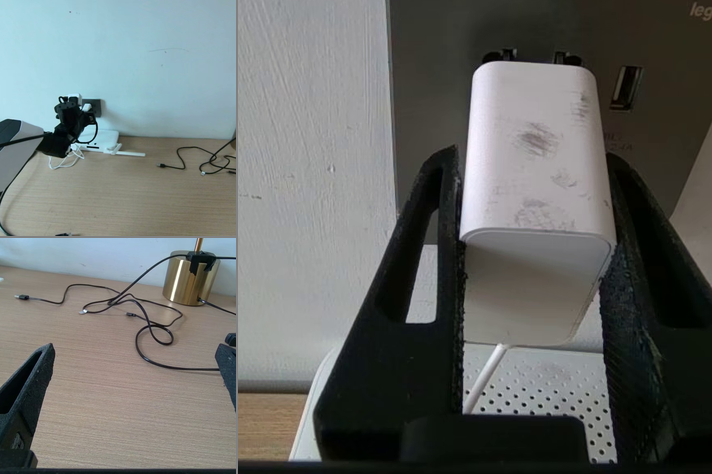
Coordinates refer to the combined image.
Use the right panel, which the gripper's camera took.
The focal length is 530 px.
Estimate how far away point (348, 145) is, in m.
0.159
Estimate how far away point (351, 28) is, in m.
0.135
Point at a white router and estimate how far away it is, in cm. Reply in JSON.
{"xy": [545, 393], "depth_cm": 21.5}
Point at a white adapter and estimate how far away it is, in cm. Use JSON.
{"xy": [536, 165], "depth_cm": 10.7}
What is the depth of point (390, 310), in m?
0.086
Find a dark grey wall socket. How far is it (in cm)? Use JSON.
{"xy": [446, 52], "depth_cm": 13.1}
